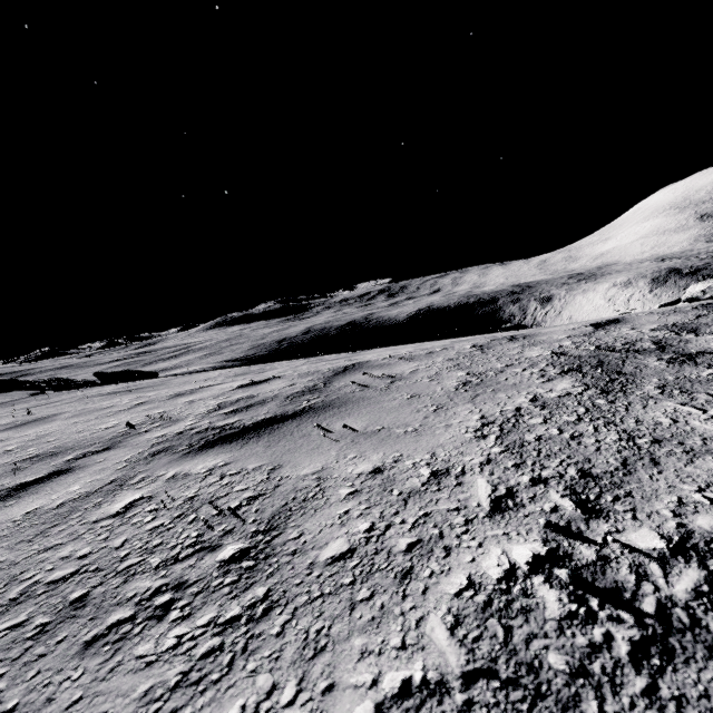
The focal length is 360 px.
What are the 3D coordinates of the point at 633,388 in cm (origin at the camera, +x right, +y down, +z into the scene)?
(150, 17, 193)

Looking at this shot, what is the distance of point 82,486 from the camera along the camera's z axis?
201 cm

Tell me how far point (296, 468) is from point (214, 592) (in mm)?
730

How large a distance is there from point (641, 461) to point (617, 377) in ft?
3.64

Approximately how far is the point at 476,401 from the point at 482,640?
157cm

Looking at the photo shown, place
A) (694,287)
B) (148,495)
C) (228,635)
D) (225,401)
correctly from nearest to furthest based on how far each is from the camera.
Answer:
1. (228,635)
2. (148,495)
3. (225,401)
4. (694,287)

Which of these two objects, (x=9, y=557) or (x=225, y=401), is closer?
(x=9, y=557)

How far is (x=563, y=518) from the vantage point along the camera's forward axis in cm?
103

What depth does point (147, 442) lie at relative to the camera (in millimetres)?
2641

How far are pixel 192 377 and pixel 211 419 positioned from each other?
17.5 ft

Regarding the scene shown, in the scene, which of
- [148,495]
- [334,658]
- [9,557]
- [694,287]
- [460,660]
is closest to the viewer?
[460,660]

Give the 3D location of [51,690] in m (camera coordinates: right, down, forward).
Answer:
(-0.68, 0.74, 0.80)

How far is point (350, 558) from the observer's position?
103 cm

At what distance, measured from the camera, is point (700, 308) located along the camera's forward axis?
3.86 metres

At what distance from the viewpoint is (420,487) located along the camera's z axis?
1.34 m

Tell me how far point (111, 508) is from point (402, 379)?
7.20ft

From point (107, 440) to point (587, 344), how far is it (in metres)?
4.15

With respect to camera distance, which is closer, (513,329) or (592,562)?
(592,562)

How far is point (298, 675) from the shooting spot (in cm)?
73

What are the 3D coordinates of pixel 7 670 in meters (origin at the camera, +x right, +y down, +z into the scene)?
(-0.85, 0.77, 0.87)

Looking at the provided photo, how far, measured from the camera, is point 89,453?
104 inches

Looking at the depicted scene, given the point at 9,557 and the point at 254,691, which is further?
the point at 9,557

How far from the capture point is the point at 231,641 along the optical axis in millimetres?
835
